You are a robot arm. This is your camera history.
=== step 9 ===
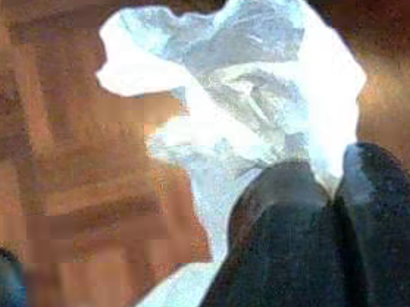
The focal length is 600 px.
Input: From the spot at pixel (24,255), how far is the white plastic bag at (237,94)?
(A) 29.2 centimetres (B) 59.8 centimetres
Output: B
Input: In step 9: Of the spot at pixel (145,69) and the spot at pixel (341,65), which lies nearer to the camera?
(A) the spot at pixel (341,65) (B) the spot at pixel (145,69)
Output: A
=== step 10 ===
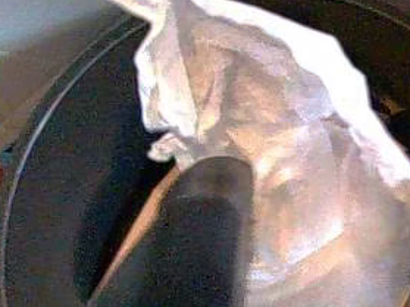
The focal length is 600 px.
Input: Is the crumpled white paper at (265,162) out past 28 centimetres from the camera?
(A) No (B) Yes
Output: A
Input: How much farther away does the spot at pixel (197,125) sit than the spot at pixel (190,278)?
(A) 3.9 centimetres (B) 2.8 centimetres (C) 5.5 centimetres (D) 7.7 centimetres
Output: C
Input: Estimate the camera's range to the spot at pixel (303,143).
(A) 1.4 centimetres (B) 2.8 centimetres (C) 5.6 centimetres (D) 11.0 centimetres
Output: D
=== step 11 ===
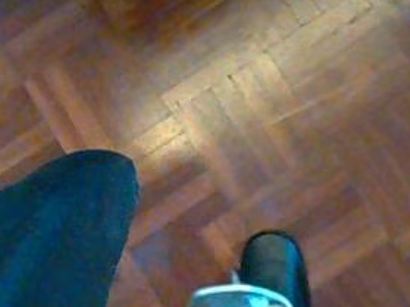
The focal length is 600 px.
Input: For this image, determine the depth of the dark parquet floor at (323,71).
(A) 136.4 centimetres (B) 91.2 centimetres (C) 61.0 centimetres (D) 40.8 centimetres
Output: C
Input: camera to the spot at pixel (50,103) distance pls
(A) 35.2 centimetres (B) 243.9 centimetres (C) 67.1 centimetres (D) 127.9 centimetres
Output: C
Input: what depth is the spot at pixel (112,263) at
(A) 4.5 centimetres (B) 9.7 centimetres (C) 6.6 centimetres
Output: B
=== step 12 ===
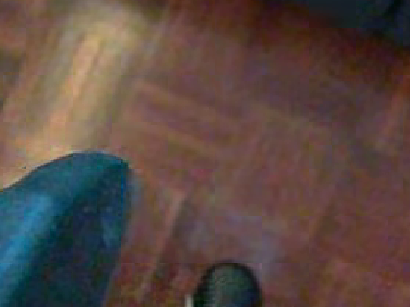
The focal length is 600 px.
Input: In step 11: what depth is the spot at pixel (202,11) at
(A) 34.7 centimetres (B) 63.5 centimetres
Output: B
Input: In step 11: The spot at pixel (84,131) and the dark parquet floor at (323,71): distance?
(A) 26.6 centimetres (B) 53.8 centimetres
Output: A
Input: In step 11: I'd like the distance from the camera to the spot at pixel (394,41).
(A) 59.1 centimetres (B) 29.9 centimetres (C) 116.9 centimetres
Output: A
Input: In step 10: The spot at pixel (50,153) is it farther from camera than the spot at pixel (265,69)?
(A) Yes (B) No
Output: A
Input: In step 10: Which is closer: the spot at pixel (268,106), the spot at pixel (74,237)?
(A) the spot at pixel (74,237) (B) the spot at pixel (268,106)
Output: B
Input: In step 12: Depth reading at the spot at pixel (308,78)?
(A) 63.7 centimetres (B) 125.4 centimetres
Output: A
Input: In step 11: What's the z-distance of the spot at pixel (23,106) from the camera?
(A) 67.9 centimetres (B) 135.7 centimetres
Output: A
